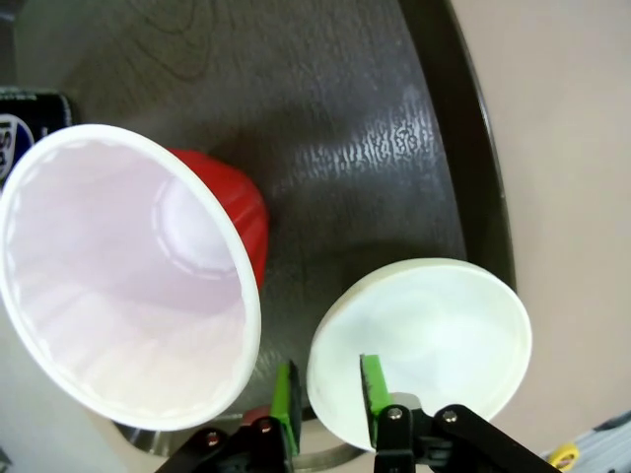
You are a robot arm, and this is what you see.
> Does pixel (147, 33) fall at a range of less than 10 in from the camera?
yes
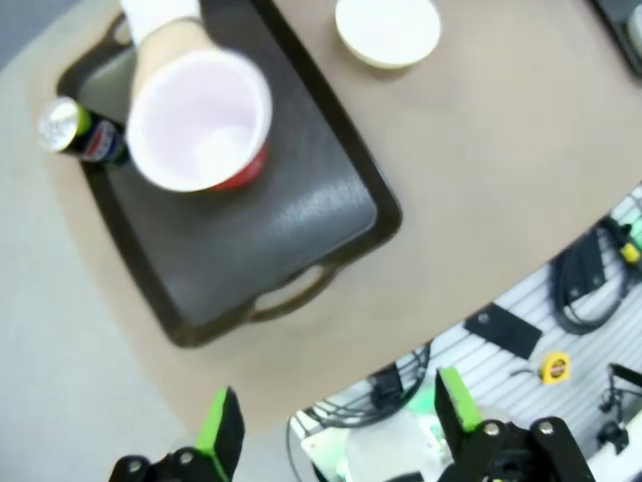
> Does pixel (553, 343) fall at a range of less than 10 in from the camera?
no
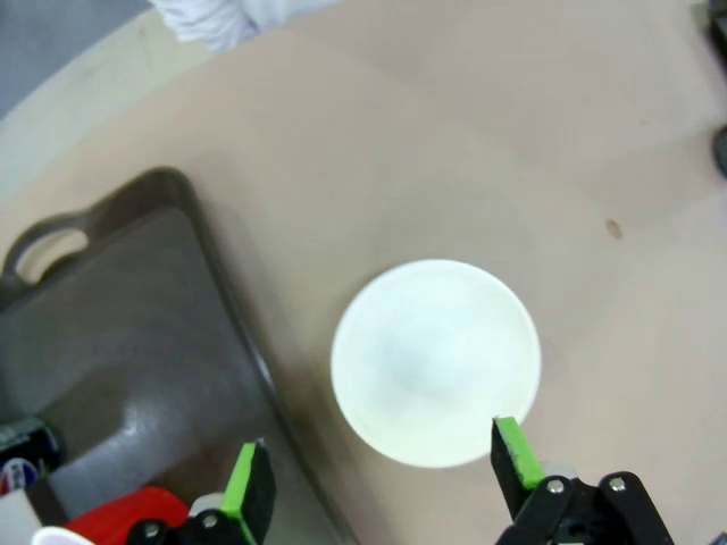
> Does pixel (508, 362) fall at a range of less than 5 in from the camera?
no
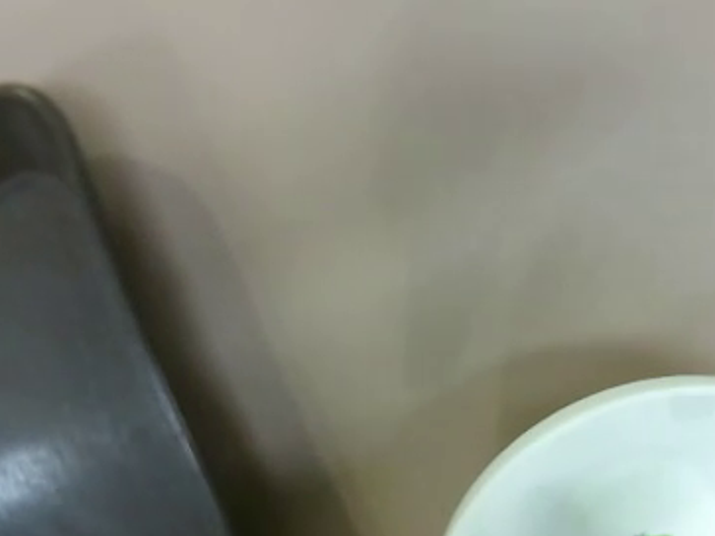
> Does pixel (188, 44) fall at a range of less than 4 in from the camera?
no
